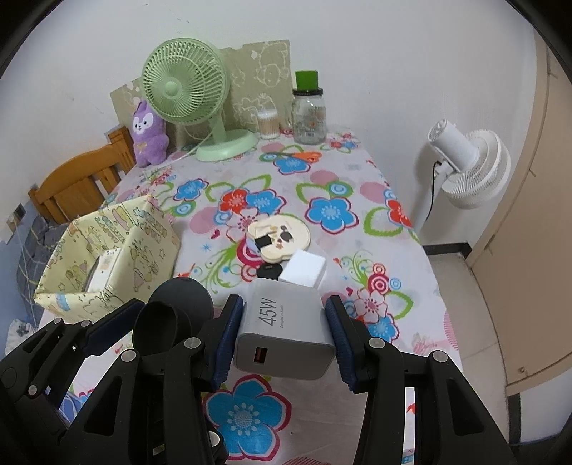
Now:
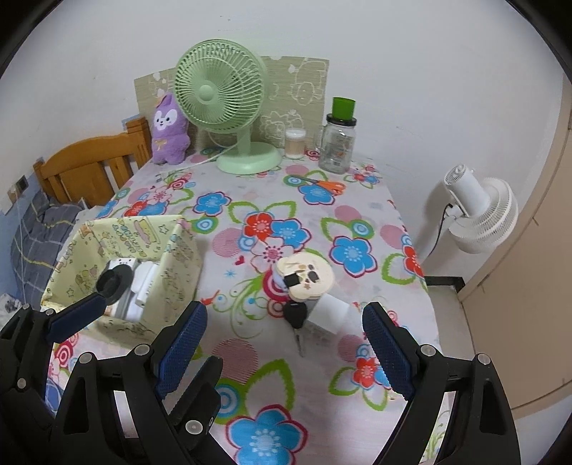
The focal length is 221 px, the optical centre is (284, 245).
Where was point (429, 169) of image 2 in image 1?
[412, 131]
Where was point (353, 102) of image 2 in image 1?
[315, 73]
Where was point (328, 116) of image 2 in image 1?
[294, 90]
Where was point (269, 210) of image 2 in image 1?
[244, 185]
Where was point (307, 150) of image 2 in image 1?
[283, 129]
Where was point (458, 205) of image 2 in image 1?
[447, 161]
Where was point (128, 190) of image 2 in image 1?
[116, 194]
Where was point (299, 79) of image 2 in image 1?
[263, 63]
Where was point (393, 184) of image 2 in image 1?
[378, 151]
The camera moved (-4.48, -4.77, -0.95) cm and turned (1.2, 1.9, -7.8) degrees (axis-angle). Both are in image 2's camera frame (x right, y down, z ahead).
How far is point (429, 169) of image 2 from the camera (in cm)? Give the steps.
In image 1: (412, 131)
Lens distortion: too large to triangulate
Depth ≈ 60.7 cm
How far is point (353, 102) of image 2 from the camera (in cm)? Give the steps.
In image 1: (315, 73)
Lens distortion: too large to triangulate
Depth ≈ 39.6 cm
